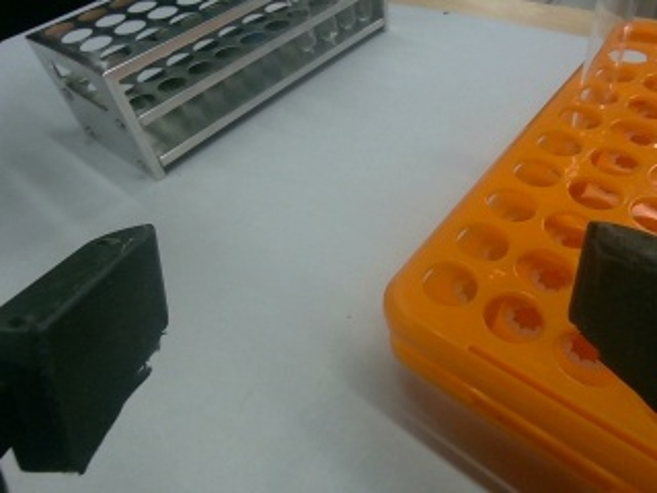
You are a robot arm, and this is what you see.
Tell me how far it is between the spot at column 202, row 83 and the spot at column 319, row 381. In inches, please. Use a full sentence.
Measured point to point, the spot at column 202, row 83 and the spot at column 319, row 381 are 7.9 in apart.
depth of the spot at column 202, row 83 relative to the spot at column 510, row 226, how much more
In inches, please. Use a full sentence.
Taking the spot at column 510, row 226 as the reference, the spot at column 202, row 83 is farther away by 4.7 in.
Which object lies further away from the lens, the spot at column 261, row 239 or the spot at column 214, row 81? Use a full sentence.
Of the spot at column 261, row 239 and the spot at column 214, row 81, the camera is farther from the spot at column 214, row 81.
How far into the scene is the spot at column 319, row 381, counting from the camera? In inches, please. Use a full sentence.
In this image, the depth of the spot at column 319, row 381 is roughly 7.1 in.
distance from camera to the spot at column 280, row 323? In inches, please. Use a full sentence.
Measured from the camera, the spot at column 280, row 323 is 8.0 in away.
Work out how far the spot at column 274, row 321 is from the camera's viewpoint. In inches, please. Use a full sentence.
The spot at column 274, row 321 lies at roughly 8.0 in from the camera.
